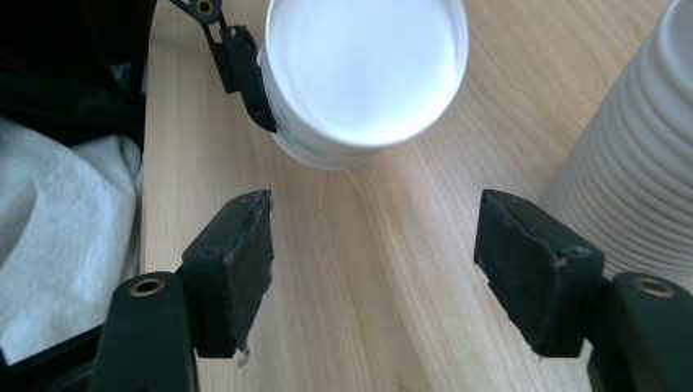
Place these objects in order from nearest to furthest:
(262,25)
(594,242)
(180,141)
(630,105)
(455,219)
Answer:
1. (630,105)
2. (594,242)
3. (455,219)
4. (180,141)
5. (262,25)

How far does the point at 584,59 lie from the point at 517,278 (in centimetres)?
22.0

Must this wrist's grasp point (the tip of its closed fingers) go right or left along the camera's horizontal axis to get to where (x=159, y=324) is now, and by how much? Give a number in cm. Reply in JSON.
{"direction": "left", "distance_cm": 3.8}

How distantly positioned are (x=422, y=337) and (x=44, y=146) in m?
0.271

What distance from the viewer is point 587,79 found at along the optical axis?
0.223 meters

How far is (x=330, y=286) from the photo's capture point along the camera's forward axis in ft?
0.612

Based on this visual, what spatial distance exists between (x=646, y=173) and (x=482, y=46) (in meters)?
0.174

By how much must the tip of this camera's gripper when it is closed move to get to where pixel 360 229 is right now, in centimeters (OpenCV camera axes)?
(-0.1, 1.2, 8.7)

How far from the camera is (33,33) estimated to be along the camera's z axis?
0.257 m

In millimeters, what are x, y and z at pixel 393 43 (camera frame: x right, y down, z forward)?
(15, -49, 114)

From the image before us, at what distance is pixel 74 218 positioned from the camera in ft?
0.712

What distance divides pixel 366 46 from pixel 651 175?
97mm

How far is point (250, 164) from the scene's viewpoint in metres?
0.235

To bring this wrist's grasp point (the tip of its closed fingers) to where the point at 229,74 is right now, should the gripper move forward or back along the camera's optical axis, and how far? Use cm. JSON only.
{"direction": "forward", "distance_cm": 1.8}

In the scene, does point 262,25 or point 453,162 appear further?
point 262,25

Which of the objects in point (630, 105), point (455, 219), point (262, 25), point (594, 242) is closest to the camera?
point (630, 105)

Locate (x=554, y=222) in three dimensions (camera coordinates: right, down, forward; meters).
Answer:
(0.046, 0.006, 0.078)

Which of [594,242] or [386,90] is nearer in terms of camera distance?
[386,90]

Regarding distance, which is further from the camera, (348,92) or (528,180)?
(528,180)

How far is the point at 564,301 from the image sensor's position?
6.7 centimetres

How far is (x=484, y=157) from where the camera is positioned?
20.8 centimetres

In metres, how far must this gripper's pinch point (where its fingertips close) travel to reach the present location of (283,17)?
0.070

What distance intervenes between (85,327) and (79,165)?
11.4 cm

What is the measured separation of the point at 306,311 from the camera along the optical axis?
0.183 meters

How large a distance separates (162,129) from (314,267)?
6.53 inches

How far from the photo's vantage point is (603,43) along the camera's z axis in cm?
23.5

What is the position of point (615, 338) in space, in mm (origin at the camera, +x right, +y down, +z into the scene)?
(46, 24, 60)
